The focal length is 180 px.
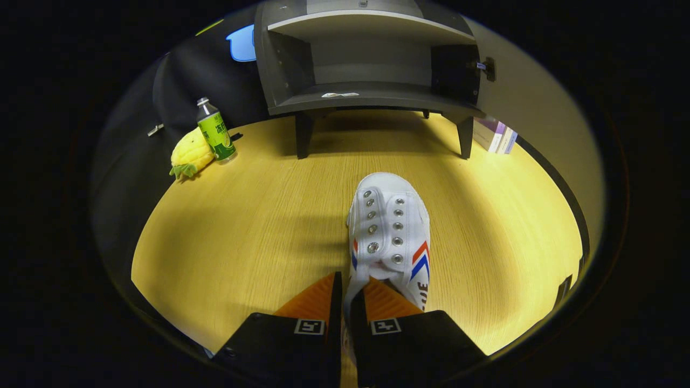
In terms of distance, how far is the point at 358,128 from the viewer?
0.383 m

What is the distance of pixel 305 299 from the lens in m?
0.090

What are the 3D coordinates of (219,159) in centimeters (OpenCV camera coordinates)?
(-31.3, -11.6, 33.0)

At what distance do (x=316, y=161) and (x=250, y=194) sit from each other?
0.440 ft

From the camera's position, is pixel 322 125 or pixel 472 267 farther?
pixel 322 125

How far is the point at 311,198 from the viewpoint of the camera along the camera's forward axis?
250 mm

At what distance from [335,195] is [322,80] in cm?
42.6

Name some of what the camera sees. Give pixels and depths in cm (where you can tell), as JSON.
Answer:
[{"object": "white shoe", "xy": [389, 237]}, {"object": "wooden counter", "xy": [242, 242], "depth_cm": 20.5}, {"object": "shoe cabinet", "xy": [366, 59]}, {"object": "green bottle", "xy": [215, 131], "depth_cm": 27.8}]

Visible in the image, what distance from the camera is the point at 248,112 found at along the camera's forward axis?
50.7cm

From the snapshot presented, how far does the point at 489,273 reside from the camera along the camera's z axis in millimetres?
149

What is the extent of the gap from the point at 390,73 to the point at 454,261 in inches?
20.89

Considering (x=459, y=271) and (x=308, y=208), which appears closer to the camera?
(x=459, y=271)

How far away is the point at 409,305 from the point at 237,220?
256 mm

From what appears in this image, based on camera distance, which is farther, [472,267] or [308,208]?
[308,208]

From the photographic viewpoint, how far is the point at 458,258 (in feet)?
0.564

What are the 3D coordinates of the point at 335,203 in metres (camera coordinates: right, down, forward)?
(-0.019, 0.004, 0.241)

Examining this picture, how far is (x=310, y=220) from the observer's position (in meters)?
0.225

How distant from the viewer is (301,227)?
0.219m
